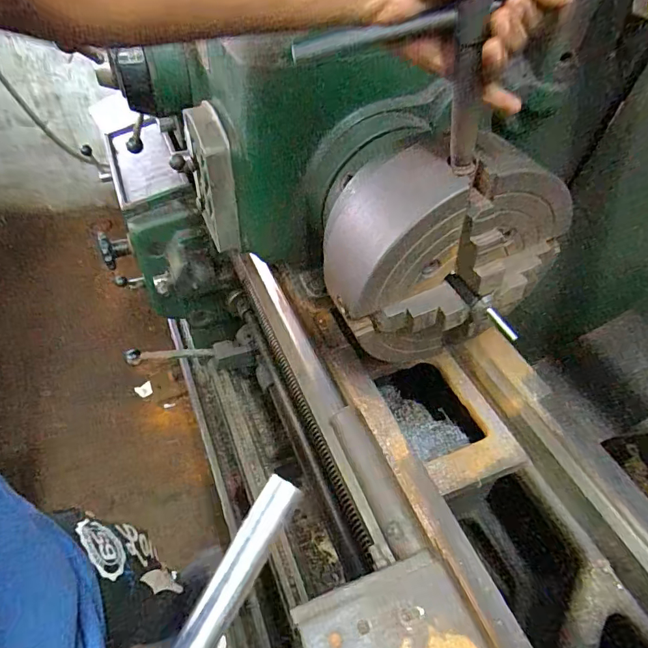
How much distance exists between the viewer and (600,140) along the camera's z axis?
0.667m

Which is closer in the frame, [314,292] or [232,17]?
[232,17]

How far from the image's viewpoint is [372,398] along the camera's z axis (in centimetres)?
57.1

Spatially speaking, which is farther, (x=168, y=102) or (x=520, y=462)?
(x=168, y=102)

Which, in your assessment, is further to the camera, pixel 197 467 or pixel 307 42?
pixel 197 467

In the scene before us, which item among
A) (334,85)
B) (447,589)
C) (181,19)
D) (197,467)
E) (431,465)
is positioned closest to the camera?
(181,19)

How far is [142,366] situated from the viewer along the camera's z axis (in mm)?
1580

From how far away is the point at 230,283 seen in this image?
0.855 m

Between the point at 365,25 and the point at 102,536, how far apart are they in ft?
2.017

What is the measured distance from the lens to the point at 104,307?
178.9 centimetres

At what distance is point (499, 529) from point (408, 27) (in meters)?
0.662

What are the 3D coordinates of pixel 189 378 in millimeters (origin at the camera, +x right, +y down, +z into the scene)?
(-349, 141, 1141)

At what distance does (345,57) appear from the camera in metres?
0.470

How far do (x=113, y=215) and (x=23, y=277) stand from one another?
0.528m

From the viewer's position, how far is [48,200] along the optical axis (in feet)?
6.773

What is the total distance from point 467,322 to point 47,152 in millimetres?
2042

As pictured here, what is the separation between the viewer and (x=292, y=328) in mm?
631

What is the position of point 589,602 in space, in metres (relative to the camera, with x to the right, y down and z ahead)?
(0.283, 0.298, 0.488)

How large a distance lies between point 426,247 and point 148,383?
138.2 cm

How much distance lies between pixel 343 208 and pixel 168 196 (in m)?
0.470

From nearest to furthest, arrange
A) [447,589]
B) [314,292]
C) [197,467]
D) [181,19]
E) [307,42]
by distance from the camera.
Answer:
[181,19] < [307,42] < [447,589] < [314,292] < [197,467]

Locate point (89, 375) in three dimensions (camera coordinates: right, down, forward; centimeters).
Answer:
(-86.1, 18.9, 160.4)

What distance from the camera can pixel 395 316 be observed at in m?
0.454
